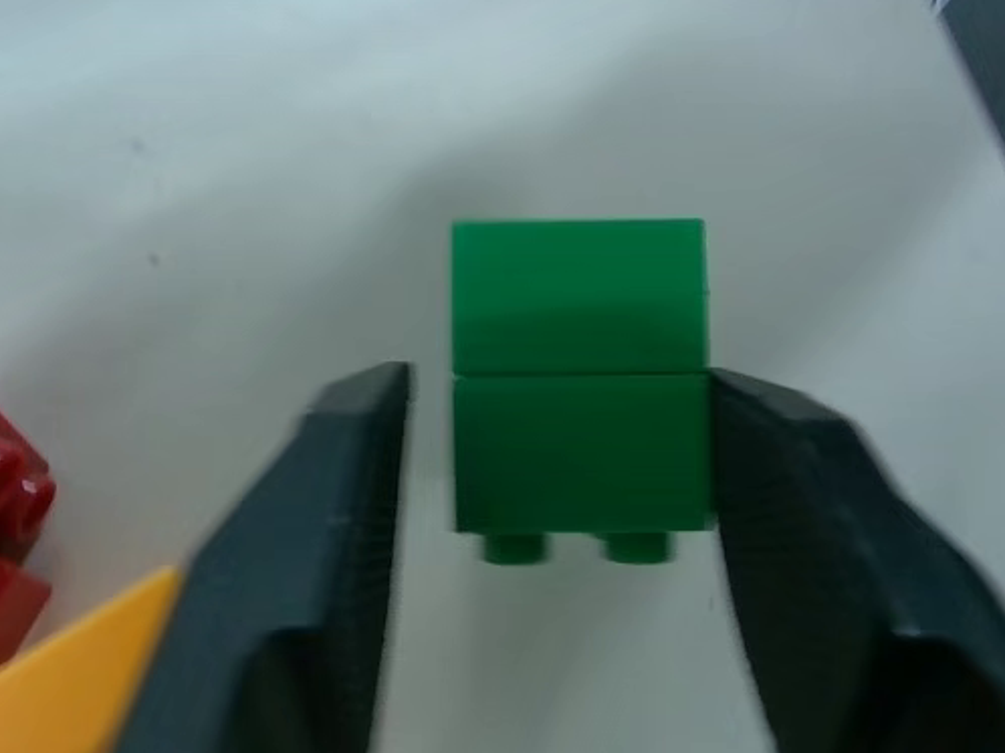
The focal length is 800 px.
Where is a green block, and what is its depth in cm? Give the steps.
Pixel: (551, 297)
Opposite edges: (452, 299), (704, 296)
Size in pixels = sqrt((704 - 452)^2 + (299 - 296)^2) = 252 px
True size ≈ 3.1 cm
Depth = focal length * true size / size in pixels = 800 * 3.1 / 252 = 9.8 cm
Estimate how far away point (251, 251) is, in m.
0.146
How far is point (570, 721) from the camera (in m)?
0.099
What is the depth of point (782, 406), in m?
0.085
